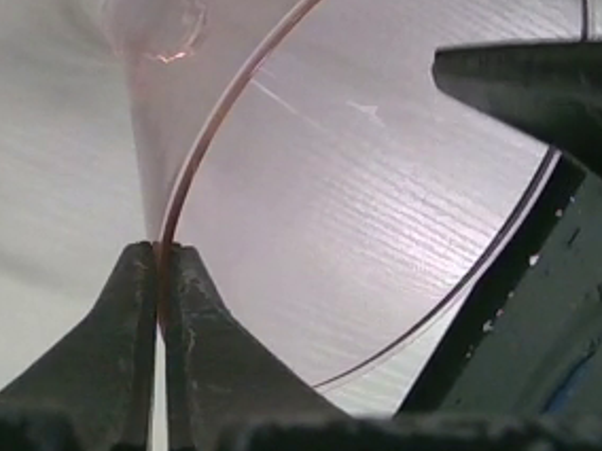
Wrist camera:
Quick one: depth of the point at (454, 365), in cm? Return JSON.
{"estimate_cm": 35.0}
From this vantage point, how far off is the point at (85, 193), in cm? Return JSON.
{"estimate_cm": 24.2}
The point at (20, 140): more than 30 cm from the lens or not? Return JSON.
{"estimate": false}
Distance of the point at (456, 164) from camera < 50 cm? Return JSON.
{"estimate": true}
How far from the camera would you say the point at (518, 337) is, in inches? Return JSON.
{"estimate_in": 14.1}
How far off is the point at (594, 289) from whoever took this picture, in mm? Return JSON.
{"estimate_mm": 366}
